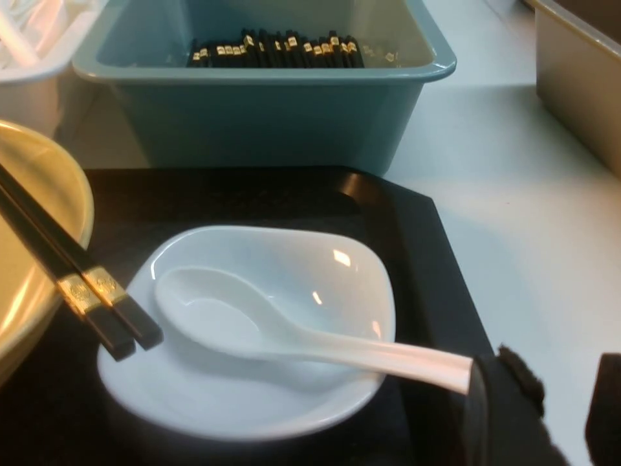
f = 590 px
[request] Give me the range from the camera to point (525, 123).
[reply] Roughly 50.4 centimeters.
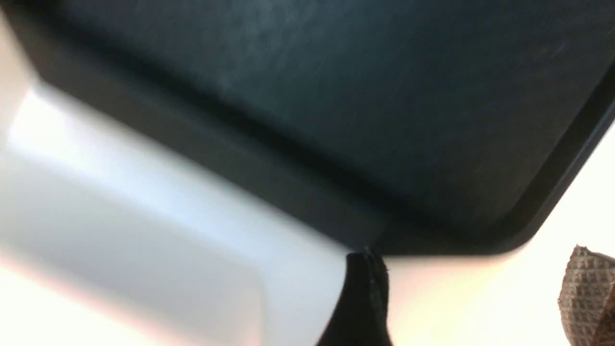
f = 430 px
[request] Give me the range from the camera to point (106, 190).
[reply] Roughly 22.5 centimeters.
